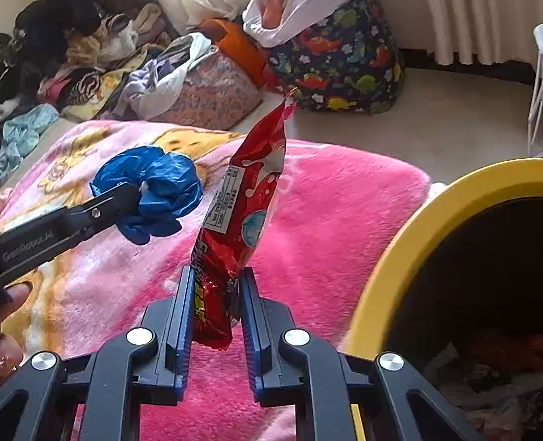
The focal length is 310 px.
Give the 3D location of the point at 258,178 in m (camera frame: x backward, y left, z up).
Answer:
(-0.122, 0.005, 0.017)

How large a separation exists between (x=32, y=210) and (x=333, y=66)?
1.004 metres

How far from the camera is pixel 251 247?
0.410ft

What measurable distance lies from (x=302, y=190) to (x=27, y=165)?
1.117 metres

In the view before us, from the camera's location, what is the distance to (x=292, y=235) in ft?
0.815

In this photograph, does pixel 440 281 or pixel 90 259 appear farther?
pixel 90 259

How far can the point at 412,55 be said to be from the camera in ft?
3.675

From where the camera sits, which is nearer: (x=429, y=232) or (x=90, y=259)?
(x=429, y=232)

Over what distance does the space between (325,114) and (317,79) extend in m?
0.187

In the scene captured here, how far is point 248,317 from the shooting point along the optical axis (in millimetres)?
95

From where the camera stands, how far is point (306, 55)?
977 millimetres

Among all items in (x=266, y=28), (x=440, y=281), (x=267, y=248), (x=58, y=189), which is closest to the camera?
(x=440, y=281)

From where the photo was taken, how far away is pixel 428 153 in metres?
0.911

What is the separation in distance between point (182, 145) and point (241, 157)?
0.995 feet

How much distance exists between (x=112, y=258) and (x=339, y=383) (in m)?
0.299

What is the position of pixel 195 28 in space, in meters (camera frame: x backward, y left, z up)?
(-1.396, 0.368, 1.021)

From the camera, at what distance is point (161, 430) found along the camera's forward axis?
0.538ft

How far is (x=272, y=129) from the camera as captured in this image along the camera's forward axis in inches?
4.65

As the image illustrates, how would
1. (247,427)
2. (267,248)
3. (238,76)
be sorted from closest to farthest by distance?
(247,427), (267,248), (238,76)

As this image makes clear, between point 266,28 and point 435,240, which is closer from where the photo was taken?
point 435,240

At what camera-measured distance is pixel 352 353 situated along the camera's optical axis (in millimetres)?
146

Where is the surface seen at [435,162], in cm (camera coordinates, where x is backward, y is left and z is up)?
(-88.1, -52.7, 17.0)

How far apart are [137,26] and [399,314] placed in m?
1.834
